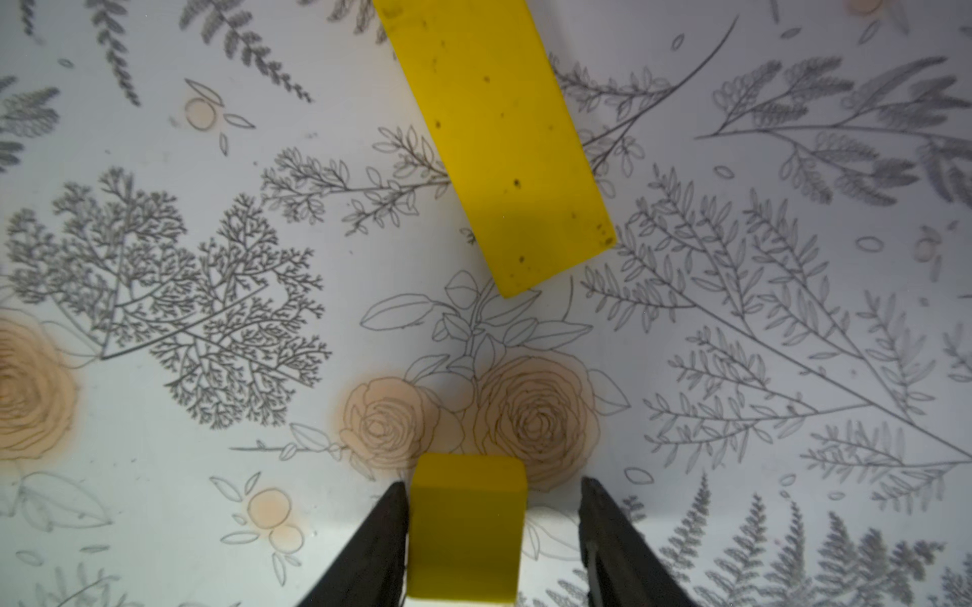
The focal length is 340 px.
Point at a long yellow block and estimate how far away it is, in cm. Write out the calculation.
Position in the image: (500, 142)
Edge pixels: (438, 151), (563, 96)
Apparent size = sqrt((563 - 438)^2 + (151 - 96)^2) = 137 px
Actual size: about 3.0 cm
Distance from the camera = focal length * actual size / apparent size = 340 * 3.0 / 137 = 7.4 cm
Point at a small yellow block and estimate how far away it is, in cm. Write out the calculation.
Position in the image: (469, 525)
Edge pixels: (409, 525), (523, 531)
Apparent size = sqrt((523 - 409)^2 + (531 - 525)^2) = 114 px
Actual size: about 2.8 cm
Distance from the camera = focal length * actual size / apparent size = 340 * 2.8 / 114 = 8.4 cm
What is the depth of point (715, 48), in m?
0.09
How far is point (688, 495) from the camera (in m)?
0.10
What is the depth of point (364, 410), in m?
0.10
